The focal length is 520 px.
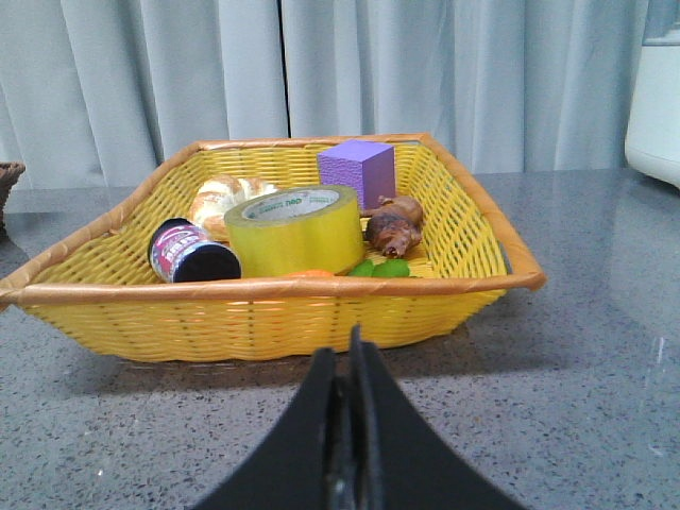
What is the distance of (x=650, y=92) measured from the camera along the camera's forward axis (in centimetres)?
60.0

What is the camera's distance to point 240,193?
1.673 ft

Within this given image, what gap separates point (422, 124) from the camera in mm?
751

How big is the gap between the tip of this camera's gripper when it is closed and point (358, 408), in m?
0.03

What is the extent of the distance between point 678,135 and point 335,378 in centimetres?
60.0

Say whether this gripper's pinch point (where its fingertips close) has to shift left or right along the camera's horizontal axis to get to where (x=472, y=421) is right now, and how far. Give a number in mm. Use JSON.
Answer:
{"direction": "right", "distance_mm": 64}

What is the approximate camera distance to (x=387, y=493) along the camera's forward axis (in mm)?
63

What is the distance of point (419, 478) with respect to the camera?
6.6cm

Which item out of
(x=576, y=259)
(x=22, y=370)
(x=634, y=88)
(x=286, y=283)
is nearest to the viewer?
(x=286, y=283)

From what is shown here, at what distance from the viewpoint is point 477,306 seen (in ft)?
0.94

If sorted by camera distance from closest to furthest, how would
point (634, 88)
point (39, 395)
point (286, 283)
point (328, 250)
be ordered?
point (286, 283), point (39, 395), point (328, 250), point (634, 88)

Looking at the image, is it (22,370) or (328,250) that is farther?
(328,250)

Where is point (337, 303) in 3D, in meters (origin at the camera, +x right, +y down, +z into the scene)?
(0.000, 0.032, 0.272)

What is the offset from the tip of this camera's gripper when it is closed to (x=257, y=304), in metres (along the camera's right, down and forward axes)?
(-0.043, 0.000, 0.151)

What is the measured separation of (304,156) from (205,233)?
0.24 meters

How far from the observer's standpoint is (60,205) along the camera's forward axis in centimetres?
69.8

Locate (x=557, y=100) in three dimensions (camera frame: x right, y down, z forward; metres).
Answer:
(0.300, -0.193, 0.717)

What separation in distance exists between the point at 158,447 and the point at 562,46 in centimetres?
67.7

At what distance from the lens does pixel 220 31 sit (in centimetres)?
72.0

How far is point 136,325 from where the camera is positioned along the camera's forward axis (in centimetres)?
27.9

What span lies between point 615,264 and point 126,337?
37.3cm

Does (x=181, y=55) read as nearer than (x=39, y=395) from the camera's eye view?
No

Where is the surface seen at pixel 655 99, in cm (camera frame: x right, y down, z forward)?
(35.8, -16.1, 59.4)

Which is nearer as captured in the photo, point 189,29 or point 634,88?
point 634,88

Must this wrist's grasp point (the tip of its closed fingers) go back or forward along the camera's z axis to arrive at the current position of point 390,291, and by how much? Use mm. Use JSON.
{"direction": "forward", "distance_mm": 148}

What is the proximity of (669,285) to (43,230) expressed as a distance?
2.031ft

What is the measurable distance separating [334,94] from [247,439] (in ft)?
1.86
